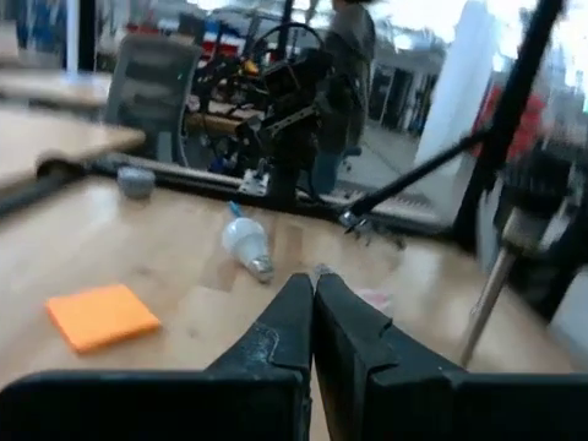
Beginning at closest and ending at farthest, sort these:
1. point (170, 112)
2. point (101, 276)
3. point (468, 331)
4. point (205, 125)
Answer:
point (468, 331)
point (101, 276)
point (170, 112)
point (205, 125)

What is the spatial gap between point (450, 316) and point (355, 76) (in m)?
0.364

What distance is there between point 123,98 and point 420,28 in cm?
419.5

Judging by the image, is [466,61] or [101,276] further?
[466,61]

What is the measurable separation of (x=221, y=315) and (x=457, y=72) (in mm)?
4865

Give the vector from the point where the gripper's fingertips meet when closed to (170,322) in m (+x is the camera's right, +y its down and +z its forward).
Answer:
(-0.124, 0.079, 0.267)

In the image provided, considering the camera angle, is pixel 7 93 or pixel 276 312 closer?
pixel 276 312

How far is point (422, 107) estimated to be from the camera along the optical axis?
189.04 inches

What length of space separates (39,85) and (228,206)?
6.531 ft

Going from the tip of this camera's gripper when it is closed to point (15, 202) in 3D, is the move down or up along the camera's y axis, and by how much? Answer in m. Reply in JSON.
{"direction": "up", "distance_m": 0.045}

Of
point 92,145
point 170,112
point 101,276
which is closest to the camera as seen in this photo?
point 101,276

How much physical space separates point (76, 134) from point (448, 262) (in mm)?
1048

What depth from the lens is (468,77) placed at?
444.1 centimetres

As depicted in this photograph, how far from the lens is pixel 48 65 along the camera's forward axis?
10.054 ft

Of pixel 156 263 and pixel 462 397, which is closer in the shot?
pixel 462 397

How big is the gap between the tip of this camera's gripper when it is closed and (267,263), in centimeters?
39.9

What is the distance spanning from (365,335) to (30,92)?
229.4 centimetres

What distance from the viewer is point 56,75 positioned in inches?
102.71

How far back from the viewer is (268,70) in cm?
57.7

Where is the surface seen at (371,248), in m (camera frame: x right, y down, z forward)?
(0.130, 0.046, 0.673)

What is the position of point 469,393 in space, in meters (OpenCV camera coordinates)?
(0.015, 0.015, 0.035)

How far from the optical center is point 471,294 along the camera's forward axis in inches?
22.71

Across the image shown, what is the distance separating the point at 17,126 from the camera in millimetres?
1065

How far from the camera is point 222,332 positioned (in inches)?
14.88

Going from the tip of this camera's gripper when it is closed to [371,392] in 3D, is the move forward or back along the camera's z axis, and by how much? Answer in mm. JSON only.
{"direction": "back", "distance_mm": 51}

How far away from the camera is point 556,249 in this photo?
81.5 cm

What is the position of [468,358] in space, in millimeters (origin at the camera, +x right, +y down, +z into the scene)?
(141, 112, 325)
